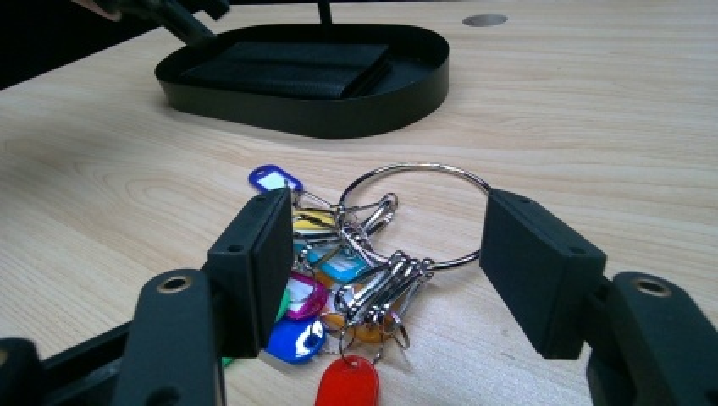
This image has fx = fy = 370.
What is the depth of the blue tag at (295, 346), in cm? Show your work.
Real size ≈ 1.6 cm
Edges: (295, 320), (295, 362)
Size in the image = 362 − 320 = 42 px
Depth = focal length × real size ÷ size in the image = 370 × 1.6 ÷ 42 = 14.1 cm
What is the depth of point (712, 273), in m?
0.147
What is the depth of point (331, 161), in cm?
24.4
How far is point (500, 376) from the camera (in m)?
0.128
